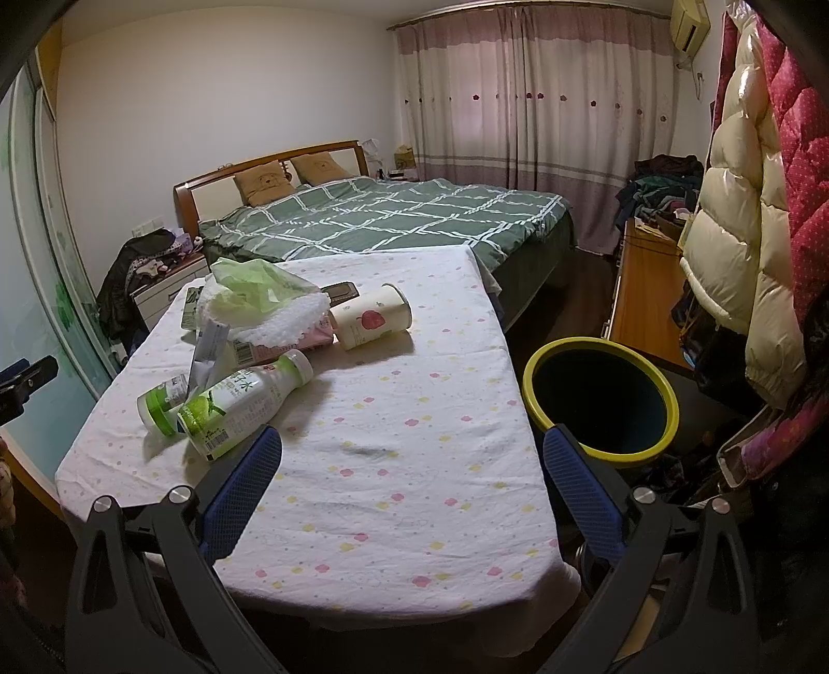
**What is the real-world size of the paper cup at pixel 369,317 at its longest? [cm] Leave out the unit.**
9.0

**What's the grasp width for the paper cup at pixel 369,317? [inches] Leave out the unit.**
2.2

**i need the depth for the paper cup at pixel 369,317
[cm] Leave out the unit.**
36.2

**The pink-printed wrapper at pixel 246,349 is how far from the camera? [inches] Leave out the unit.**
12.3

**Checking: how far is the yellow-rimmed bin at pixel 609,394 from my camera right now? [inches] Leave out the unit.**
17.5

